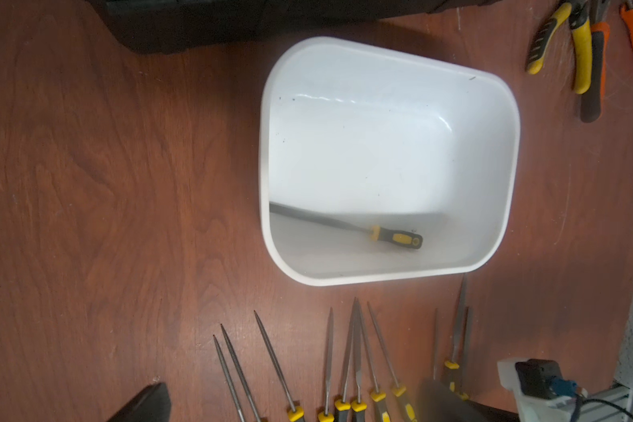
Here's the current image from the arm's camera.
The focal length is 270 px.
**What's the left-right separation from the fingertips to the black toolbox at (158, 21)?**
3.1 inches to the left

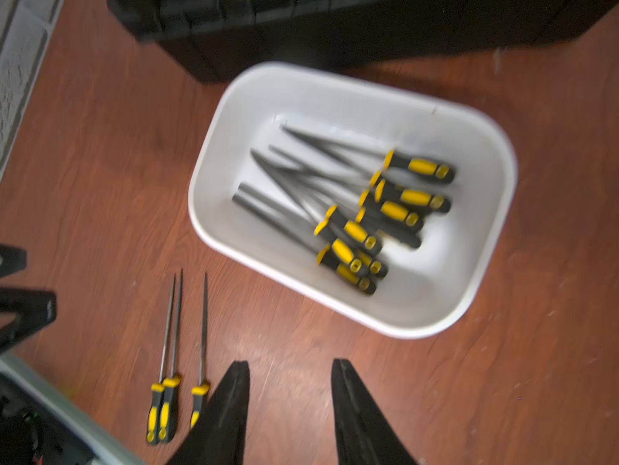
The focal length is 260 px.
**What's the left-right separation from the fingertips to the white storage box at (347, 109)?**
1.8 inches to the right

